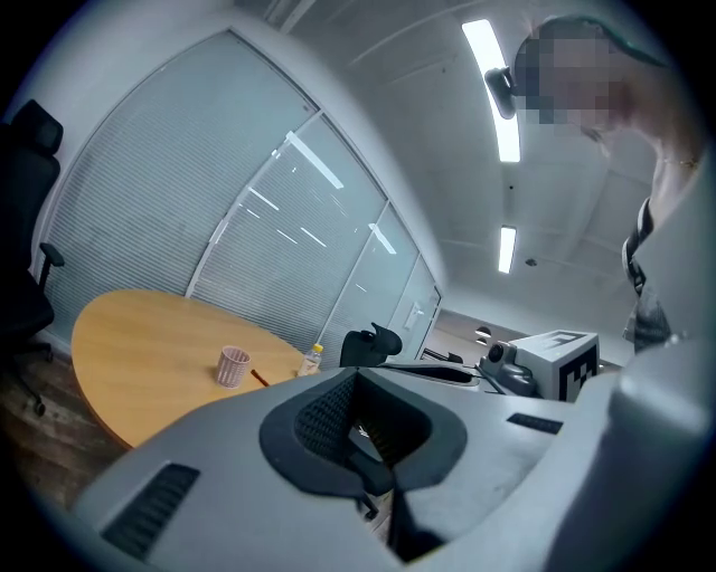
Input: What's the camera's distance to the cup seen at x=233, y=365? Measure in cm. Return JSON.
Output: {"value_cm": 37}
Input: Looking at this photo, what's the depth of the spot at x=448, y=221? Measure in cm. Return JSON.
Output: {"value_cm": 299}
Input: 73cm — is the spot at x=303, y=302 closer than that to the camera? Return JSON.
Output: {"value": false}
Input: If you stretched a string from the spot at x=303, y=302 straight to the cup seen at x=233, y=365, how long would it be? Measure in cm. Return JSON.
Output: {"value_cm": 98}
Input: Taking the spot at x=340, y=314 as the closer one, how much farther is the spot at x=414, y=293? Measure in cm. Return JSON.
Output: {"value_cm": 106}
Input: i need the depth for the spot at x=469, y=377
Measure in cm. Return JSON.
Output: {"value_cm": 13}
